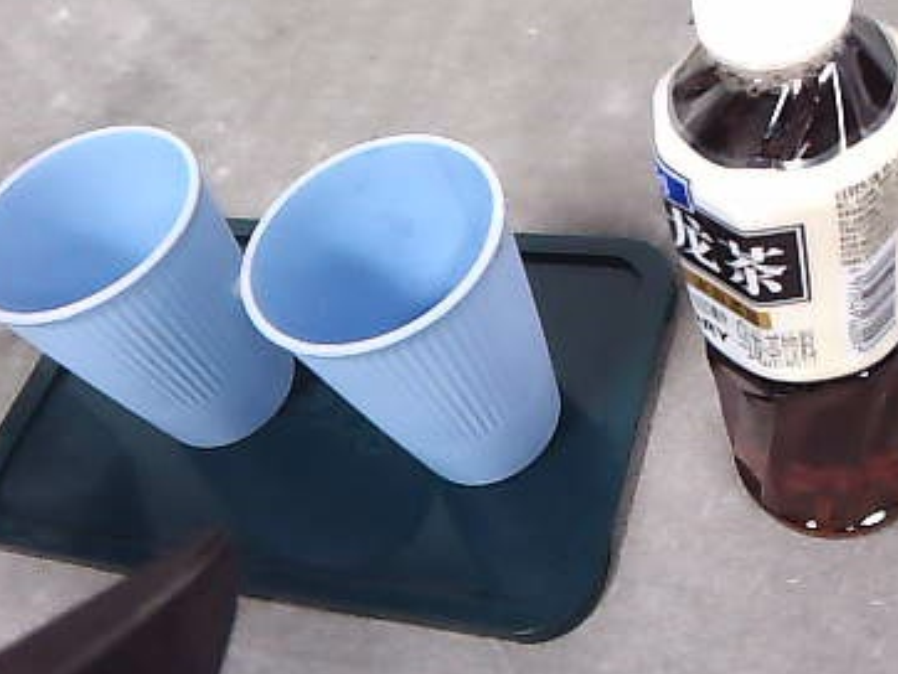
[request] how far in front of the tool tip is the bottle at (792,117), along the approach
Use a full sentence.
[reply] The axial distance from the jaws to the bottle at (792,117) is 11.9 centimetres.
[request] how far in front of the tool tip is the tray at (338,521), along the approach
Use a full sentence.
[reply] The axial distance from the jaws to the tray at (338,521) is 24.0 centimetres.
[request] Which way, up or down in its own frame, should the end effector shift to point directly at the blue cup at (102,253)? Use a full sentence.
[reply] In gripper coordinates, the vertical direction toward the blue cup at (102,253) is down.
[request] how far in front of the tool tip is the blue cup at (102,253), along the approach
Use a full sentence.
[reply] The axial distance from the jaws to the blue cup at (102,253) is 27.9 centimetres.
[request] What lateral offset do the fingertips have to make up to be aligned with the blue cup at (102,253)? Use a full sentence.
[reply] The horizontal offset in the image from the tool tip to the blue cup at (102,253) is 17.5 centimetres left.
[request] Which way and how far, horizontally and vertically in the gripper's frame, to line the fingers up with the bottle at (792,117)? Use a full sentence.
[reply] The sideways and vertical offset from the gripper's axis to the bottle at (792,117) is 4.1 centimetres right and 2.4 centimetres up.
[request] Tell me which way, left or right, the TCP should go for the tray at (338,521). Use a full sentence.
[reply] With respect to the fingers, the tray at (338,521) is located on the left.
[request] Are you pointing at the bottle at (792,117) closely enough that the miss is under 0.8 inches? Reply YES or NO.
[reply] NO
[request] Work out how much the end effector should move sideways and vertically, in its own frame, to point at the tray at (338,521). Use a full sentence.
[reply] Aligning the claw with the tray at (338,521) in the gripper frame takes 8.9 centimetres left and 14.9 centimetres down.
